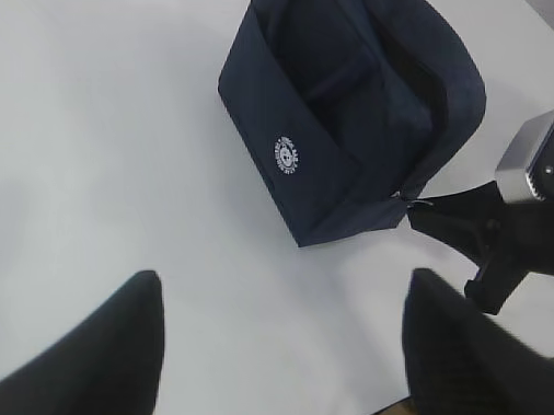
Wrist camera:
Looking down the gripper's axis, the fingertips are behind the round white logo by 36 cm.
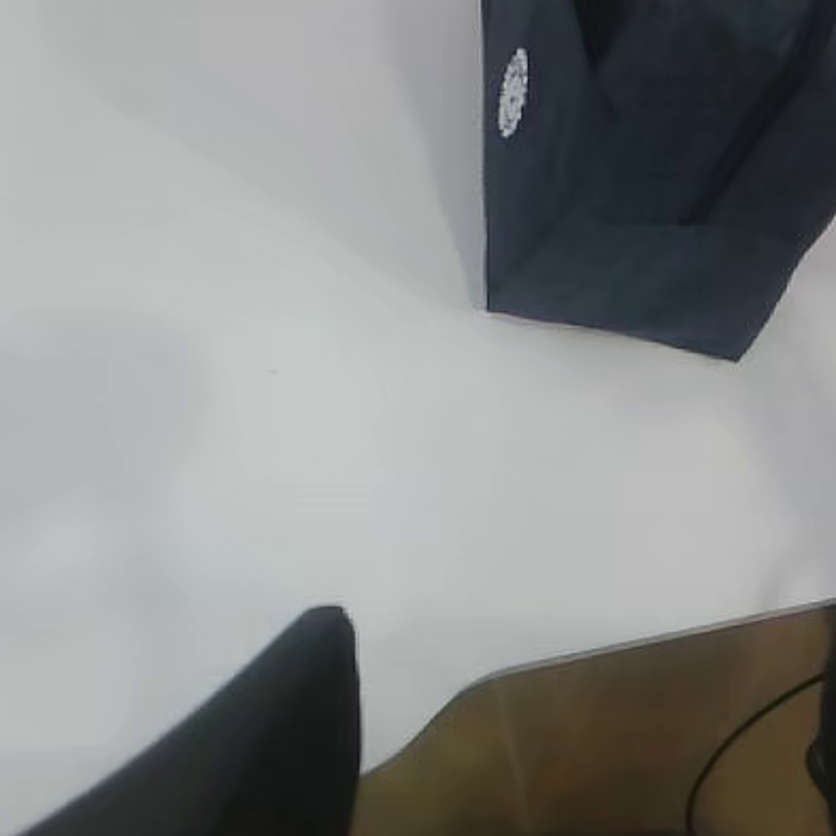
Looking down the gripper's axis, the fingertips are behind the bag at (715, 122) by 25 cm.
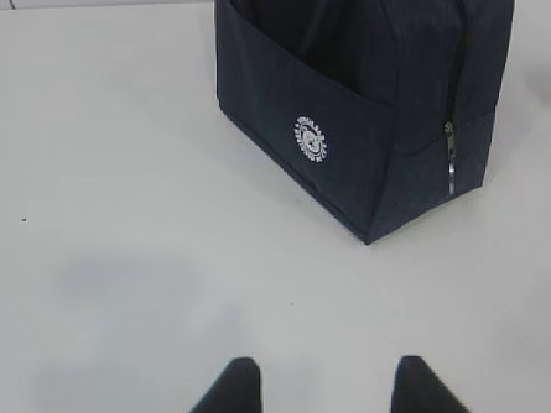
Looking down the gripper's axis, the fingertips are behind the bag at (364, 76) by 27 cm.
